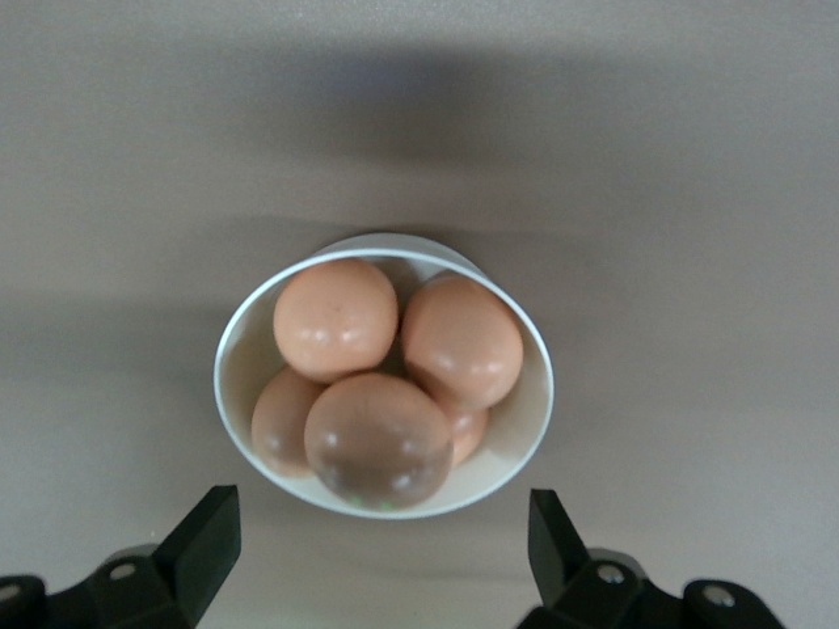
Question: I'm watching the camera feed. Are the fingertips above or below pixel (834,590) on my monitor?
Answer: Above.

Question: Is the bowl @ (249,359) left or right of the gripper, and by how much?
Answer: Left 54 millimetres.

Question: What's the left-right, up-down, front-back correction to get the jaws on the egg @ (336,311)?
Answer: Left 16 millimetres, up 61 millimetres, forward 3 millimetres.

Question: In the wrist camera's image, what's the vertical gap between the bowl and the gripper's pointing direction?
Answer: Up 40 millimetres.

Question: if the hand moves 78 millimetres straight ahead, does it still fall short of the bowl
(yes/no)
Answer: No.

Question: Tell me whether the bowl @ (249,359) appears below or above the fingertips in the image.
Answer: Above.

